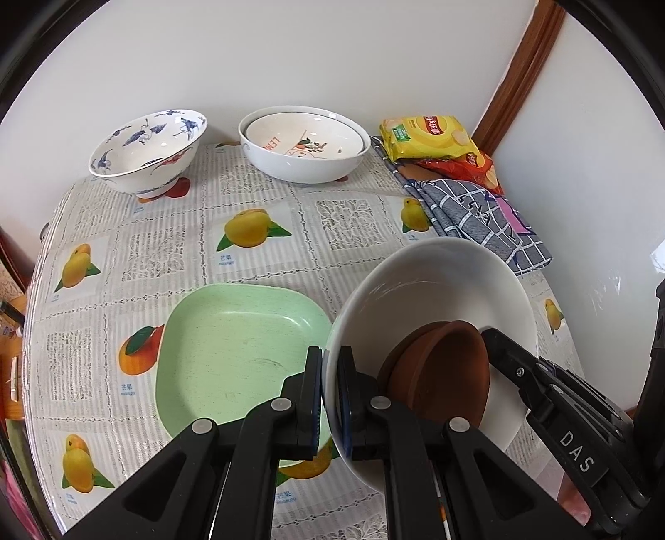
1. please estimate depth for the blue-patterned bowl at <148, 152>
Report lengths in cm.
approximately 29.2 centimeters
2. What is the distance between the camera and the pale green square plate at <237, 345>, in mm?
approximately 211 millimeters
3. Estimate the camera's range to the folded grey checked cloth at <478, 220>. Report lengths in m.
approximately 0.314 meters
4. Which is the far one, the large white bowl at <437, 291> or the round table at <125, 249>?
the round table
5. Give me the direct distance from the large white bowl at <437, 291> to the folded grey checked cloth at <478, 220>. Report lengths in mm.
approximately 260 millimeters
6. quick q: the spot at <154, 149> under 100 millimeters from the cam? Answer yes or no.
no
